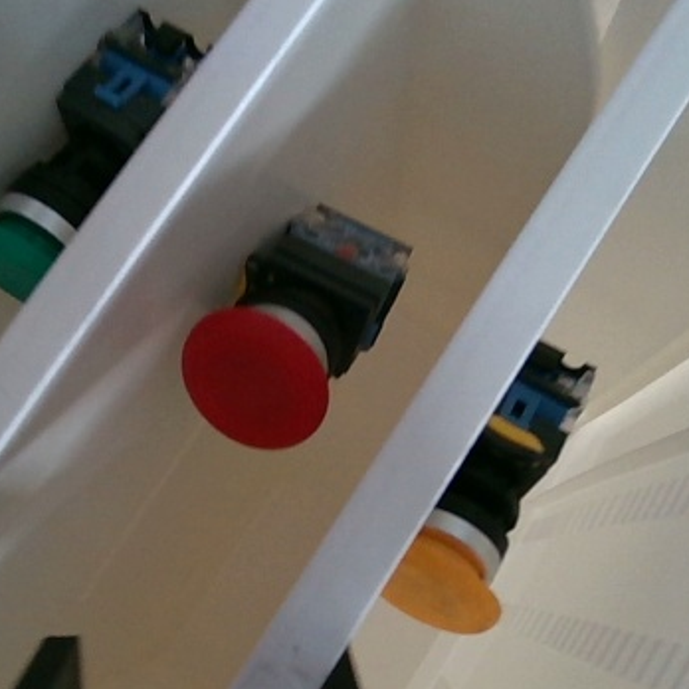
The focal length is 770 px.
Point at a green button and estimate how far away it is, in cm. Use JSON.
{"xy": [10, 254], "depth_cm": 20.4}
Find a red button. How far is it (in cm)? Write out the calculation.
Pixel: (256, 377)
Edge pixels: (199, 323), (311, 435)
Size in the image = sqrt((311 - 199)**2 + (435 - 323)**2) = 158 px
Physical size ~ 3.9 cm
Depth = focal length * physical size / size in the image = 770 * 3.9 / 158 = 19.0 cm
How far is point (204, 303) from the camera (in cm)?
18.3
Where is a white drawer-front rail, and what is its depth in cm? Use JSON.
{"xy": [537, 319], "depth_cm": 12.8}
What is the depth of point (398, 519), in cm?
12.3
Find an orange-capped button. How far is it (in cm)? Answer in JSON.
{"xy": [442, 592], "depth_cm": 18.2}
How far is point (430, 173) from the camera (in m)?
0.272
